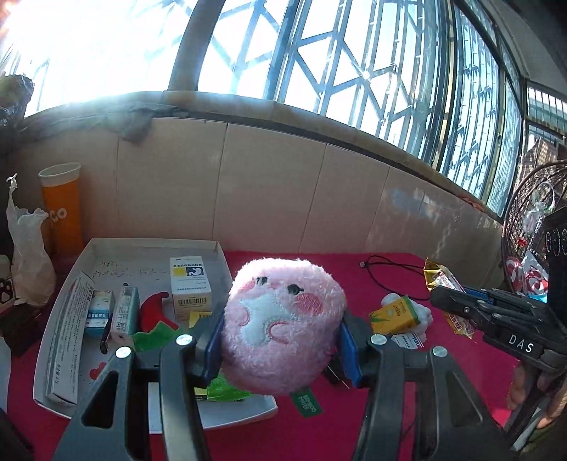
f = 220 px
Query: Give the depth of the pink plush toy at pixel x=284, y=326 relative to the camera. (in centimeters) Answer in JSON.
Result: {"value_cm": 8.4}
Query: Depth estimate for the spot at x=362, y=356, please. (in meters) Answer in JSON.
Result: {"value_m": 0.072}
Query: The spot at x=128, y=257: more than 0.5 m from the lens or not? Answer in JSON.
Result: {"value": false}
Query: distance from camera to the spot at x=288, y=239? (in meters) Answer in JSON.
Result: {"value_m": 0.482}
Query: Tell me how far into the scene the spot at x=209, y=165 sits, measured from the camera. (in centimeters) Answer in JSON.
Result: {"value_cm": 35.6}
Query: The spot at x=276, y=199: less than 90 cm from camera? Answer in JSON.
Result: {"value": true}
